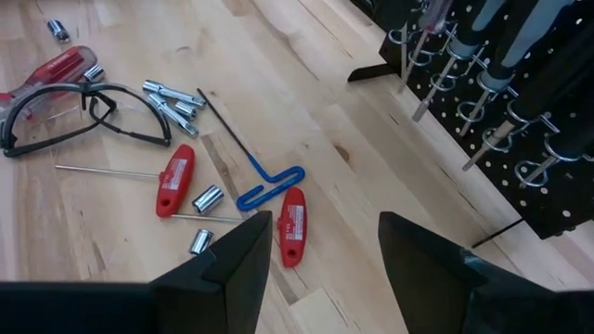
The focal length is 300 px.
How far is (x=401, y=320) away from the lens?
0.252 meters

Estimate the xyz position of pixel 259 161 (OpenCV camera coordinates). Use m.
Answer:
(-0.041, -0.007, 0.320)

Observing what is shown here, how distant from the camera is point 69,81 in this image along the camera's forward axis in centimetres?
32.7

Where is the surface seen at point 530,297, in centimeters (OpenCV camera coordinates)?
(3.6, 2.0, 4.5)

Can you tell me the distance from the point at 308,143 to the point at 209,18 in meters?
0.269

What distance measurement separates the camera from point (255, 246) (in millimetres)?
79

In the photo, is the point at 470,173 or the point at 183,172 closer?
the point at 183,172

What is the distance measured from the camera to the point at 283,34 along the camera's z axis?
45.8cm

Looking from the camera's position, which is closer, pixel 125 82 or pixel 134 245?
pixel 134 245

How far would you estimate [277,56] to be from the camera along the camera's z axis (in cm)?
42.6

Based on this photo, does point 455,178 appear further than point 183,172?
Yes

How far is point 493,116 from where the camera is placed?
297mm

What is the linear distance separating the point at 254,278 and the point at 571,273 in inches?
14.76

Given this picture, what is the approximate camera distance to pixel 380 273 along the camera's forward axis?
0.272m

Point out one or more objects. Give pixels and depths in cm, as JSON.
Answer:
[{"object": "blue hex key", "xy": [272, 190], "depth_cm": 29.9}]

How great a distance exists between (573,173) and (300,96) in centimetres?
28.7

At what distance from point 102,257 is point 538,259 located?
0.415 meters

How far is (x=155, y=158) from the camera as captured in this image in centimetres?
30.3
